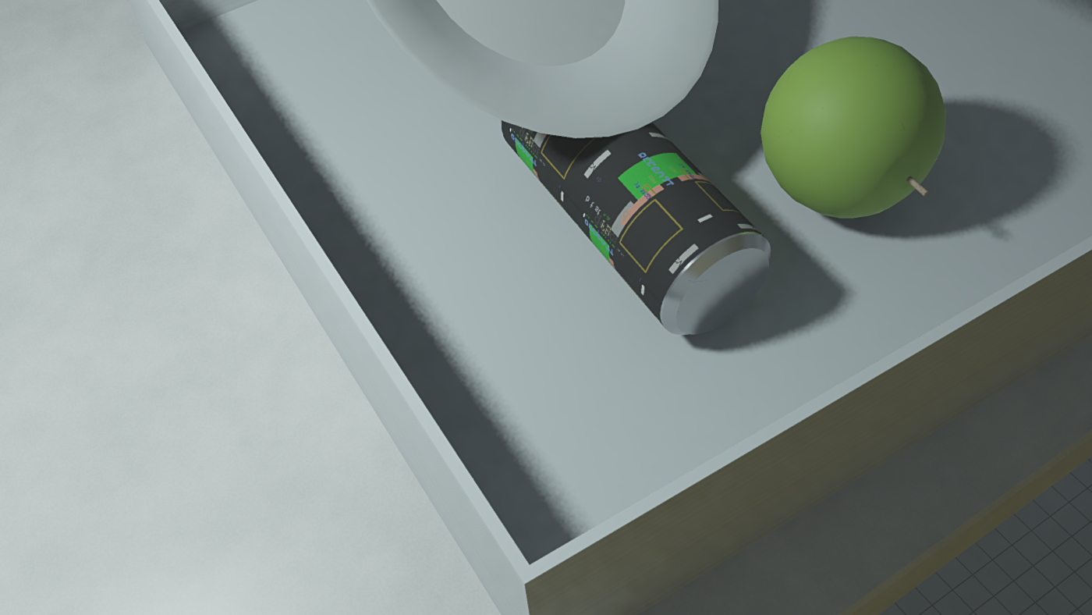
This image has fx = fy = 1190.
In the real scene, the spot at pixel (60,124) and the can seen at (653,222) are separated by 31.6 cm, point to point.
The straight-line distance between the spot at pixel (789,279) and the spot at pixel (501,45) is 15.6 cm.
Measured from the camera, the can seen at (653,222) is 46.3 cm away.
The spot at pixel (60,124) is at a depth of 59.1 cm.
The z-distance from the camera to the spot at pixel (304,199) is 54.8 cm.
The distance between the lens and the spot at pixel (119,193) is 56.0 cm.
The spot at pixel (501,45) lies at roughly 49.0 cm from the camera.
